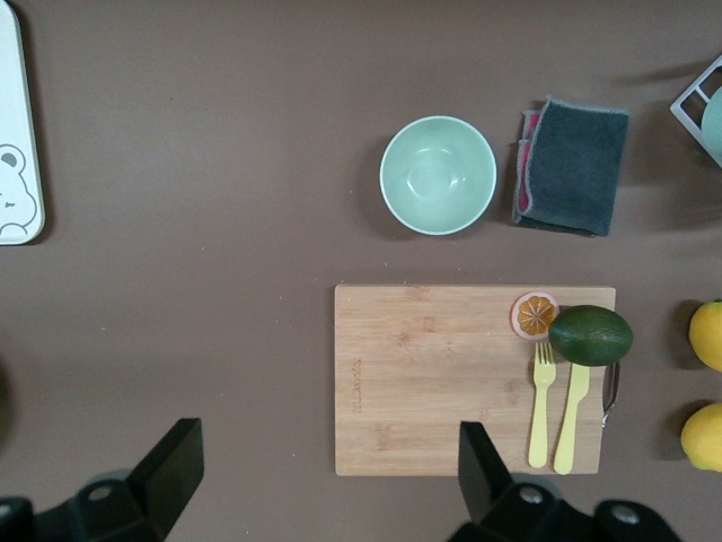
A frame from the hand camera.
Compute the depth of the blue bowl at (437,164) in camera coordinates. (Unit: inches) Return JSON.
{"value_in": 19.0}
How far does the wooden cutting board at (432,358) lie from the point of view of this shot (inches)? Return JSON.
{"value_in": 20.3}
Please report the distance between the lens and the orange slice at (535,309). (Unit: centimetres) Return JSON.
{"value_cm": 50.4}
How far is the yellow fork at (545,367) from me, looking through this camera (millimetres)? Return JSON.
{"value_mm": 510}
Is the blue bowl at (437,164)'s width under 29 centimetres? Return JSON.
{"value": true}
